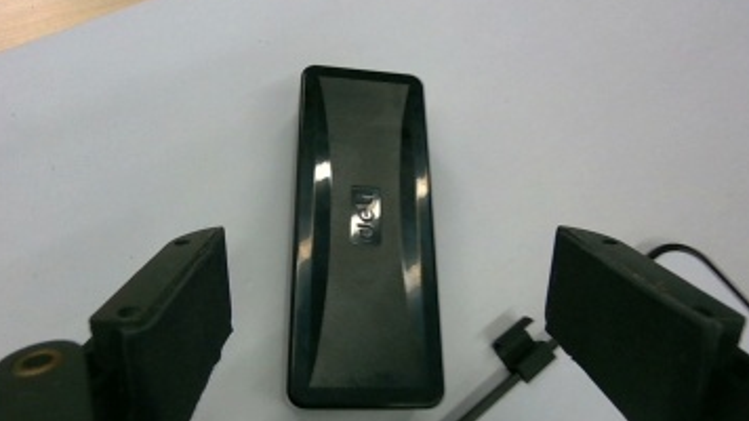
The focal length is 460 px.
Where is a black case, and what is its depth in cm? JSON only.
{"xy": [365, 335], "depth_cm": 14.6}
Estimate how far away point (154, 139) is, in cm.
18.9
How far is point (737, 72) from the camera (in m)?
0.259
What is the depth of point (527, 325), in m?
0.175
